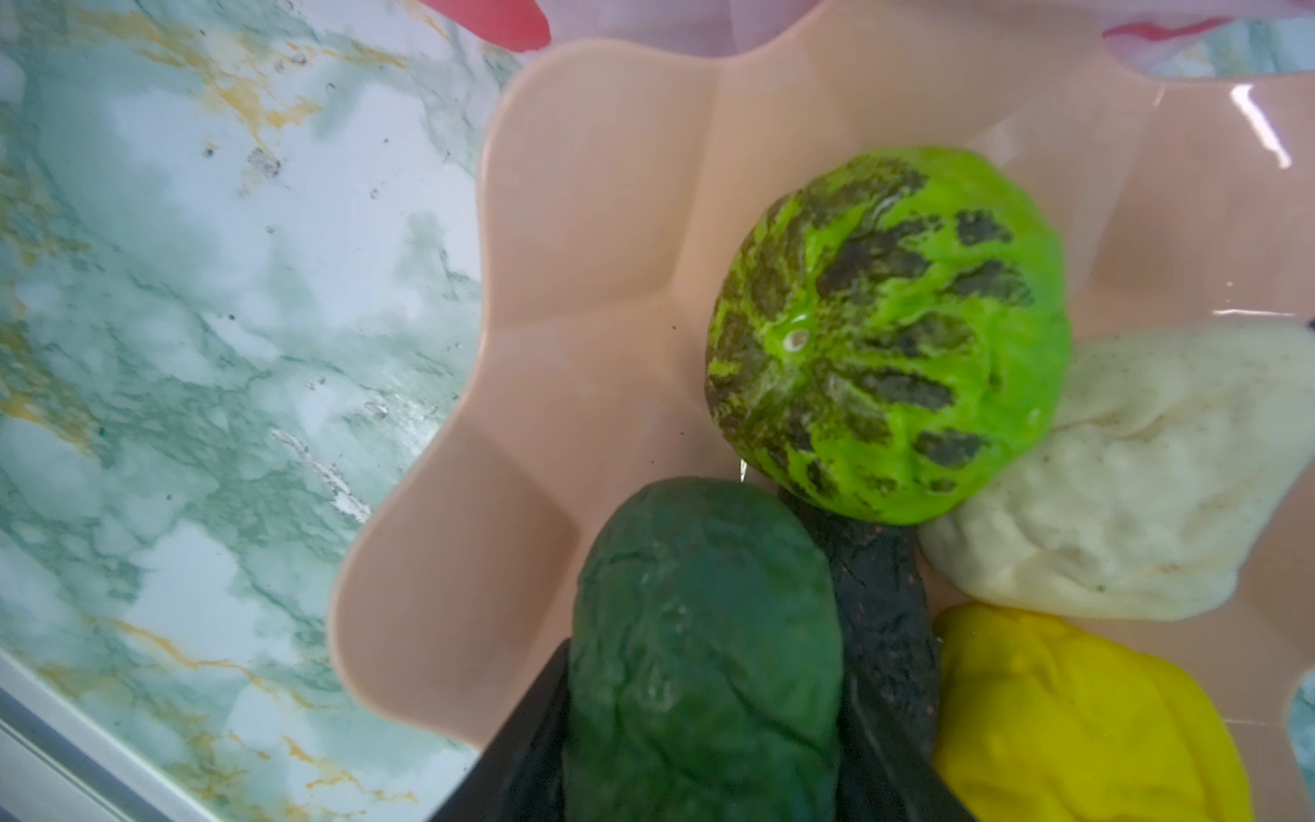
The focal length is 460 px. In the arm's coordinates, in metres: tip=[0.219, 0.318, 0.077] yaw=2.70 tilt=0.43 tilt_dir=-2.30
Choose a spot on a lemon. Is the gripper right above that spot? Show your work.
Lemon: at (1066, 719)
Spot straight below the gripper: (685, 664)
Error right in the picture ≈ 0.082 m
Error up in the picture ≈ -0.012 m
Picture right, in the arm's axes = (cos(yaw), sin(yaw)) = (cos(2.70), sin(2.70)) = (-0.904, 0.427)
Picture up, in the arm's axes = (-sin(yaw), cos(yaw)) = (-0.427, -0.904)
Move = error right × picture right + error up × picture up = 0.082 × (-0.904, 0.427) + (-0.012) × (-0.427, -0.904) = (-0.069, 0.046) m
New position = tip + move = (0.219, 0.318) + (-0.069, 0.046) = (0.150, 0.364) m
Length of the move = √((-0.069)² + 0.046²) = 0.083 m
Lined up (within 0.02 m)? 0.083 ≥ 0.02, so no
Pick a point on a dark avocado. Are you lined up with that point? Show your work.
Dark avocado: at (704, 655)
Spot straight below the gripper: (685, 664)
Error right in the picture ≈ -0.001 m
Error up in the picture ≈ 0.019 m
Picture right, in the arm's axes = (cos(yaw), sin(yaw)) = (cos(2.70), sin(2.70)) = (-0.904, 0.427)
Picture up, in the arm's axes = (-sin(yaw), cos(yaw)) = (-0.427, -0.904)
Move = error right × picture right + error up × picture up = -0.001 × (-0.904, 0.427) + 0.019 × (-0.427, -0.904) = (-0.007, -0.018) m
New position = tip + move = (0.219, 0.318) + (-0.007, -0.018) = (0.212, 0.300) m
Length of the move = √((-0.007)² + (-0.018)²) = 0.019 m
Lined up (within 0.02 m)? 0.019 < 0.02, so yes
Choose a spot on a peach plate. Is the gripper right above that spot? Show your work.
Peach plate: at (605, 213)
Spot straight below the gripper: (685, 664)
Error right in the picture ≈ -0.016 m
Error up in the picture ≈ 0.088 m
Picture right, in the arm's axes = (cos(yaw), sin(yaw)) = (cos(2.70), sin(2.70)) = (-0.904, 0.427)
Picture up, in the arm's axes = (-sin(yaw), cos(yaw)) = (-0.427, -0.904)
Move = error right × picture right + error up × picture up = -0.016 × (-0.904, 0.427) + 0.088 × (-0.427, -0.904) = (-0.023, -0.086) m
New position = tip + move = (0.219, 0.318) + (-0.023, -0.086) = (0.196, 0.232) m
Length of the move = √((-0.023)² + (-0.086)²) = 0.089 m
Lined up (within 0.02 m)? 0.089 ≥ 0.02, so no
